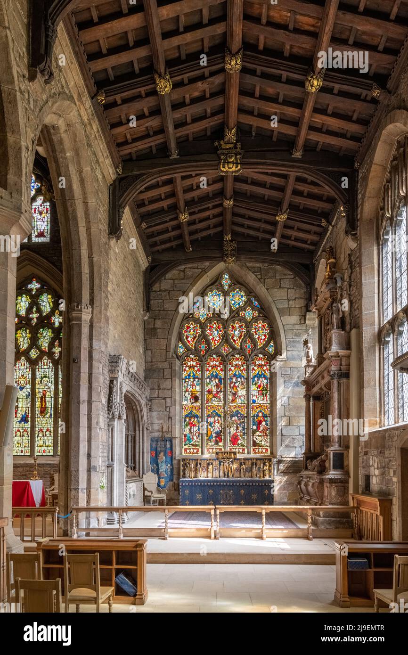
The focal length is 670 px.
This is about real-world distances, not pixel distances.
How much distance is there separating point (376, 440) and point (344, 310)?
3.14 metres

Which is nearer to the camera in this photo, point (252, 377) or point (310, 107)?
point (310, 107)

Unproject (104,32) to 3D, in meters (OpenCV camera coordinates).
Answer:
(-1.30, -3.86, 8.84)

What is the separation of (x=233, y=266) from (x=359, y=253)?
6.83 metres

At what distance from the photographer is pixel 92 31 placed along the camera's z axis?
8742mm

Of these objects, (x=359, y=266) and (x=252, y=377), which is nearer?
(x=359, y=266)

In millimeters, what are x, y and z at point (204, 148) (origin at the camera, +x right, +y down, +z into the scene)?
(4, -3322, 12539)

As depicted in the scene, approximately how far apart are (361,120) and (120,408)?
6480 millimetres

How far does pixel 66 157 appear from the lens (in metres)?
10.1

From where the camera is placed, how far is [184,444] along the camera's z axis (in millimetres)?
17859

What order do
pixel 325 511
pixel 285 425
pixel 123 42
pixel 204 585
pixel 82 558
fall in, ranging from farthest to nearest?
pixel 285 425
pixel 325 511
pixel 123 42
pixel 204 585
pixel 82 558

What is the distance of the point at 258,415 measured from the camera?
17.9 metres

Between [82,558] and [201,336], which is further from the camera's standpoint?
[201,336]

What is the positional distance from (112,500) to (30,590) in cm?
776

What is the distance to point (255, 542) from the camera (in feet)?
33.2

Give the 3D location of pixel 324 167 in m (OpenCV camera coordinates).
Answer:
(2.15, -2.86, 12.08)

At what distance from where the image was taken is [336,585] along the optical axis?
23.3 feet

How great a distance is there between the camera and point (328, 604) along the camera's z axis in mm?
6676

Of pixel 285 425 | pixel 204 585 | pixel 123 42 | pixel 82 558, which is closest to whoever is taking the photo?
pixel 82 558

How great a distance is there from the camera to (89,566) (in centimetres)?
567

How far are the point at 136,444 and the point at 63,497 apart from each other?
6088mm

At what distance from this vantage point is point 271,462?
16906 millimetres

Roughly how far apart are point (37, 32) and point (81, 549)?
17.8 feet
